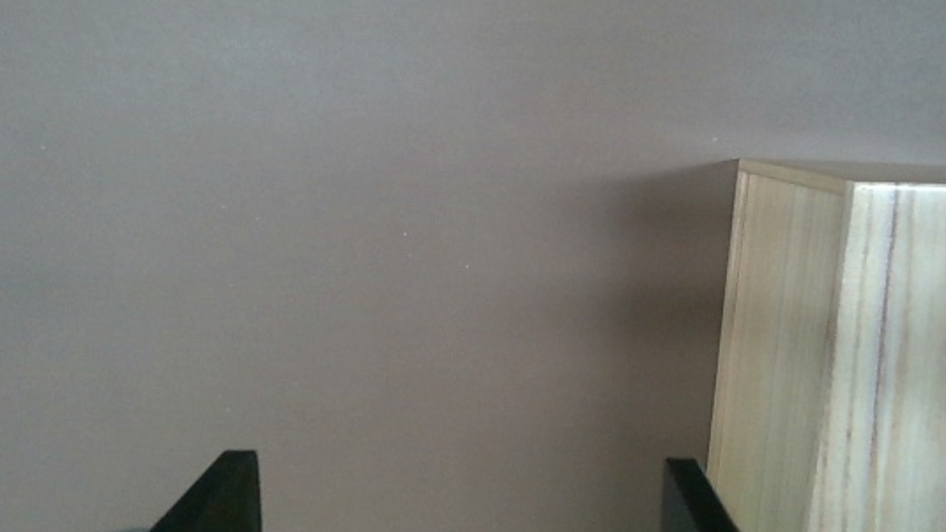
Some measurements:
(1) How far does the camera sit from the wooden box near column 888, row 393?
a: 22.7cm
b: 45.7cm
c: 64.8cm
d: 32.2cm
Solution: b
(2) Is the gripper currently to the right of the wooden box near column 888, row 393, so that it must move left?
a: No
b: Yes
Solution: a
